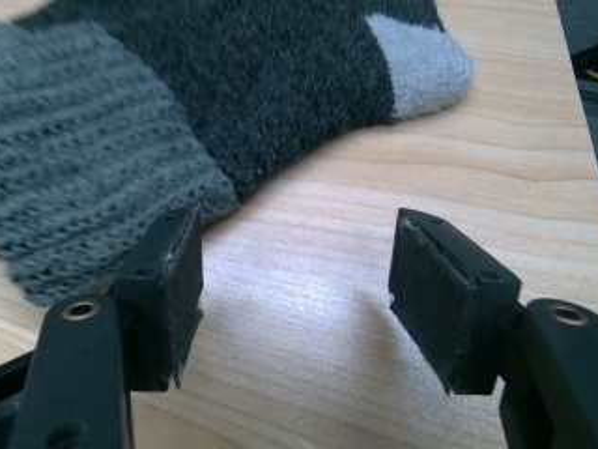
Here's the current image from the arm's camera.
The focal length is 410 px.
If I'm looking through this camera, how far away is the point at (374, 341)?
0.115 meters
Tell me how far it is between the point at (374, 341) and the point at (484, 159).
0.083 meters
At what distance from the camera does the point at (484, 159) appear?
0.154 meters
